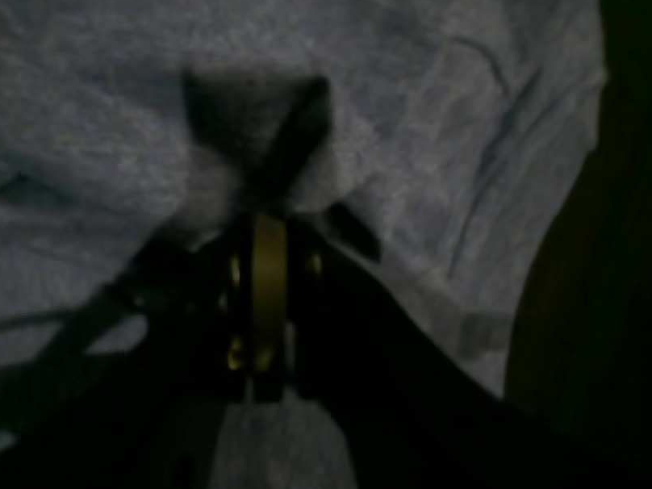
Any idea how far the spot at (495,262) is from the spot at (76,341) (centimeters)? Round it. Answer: About 14 cm.
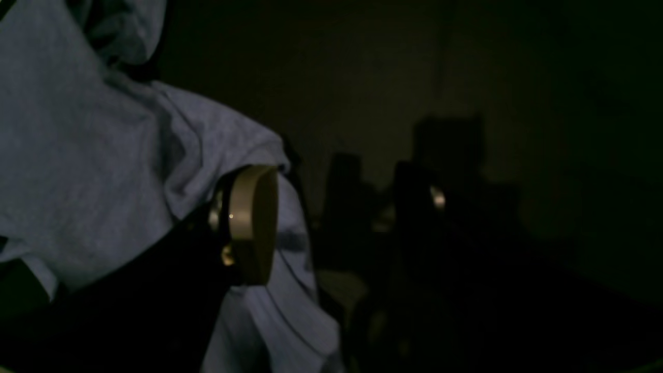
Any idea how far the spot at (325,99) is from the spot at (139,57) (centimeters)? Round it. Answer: About 16 cm.
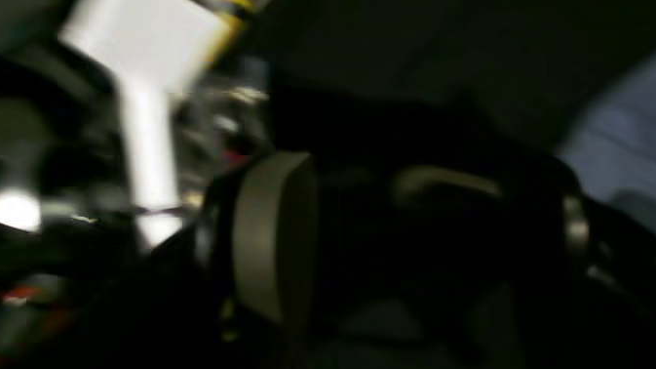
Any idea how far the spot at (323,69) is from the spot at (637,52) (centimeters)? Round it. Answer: About 22 cm.
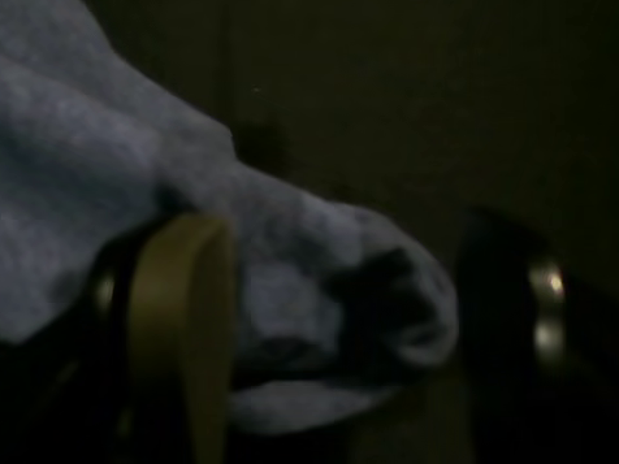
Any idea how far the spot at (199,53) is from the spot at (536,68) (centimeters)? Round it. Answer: About 14 cm.
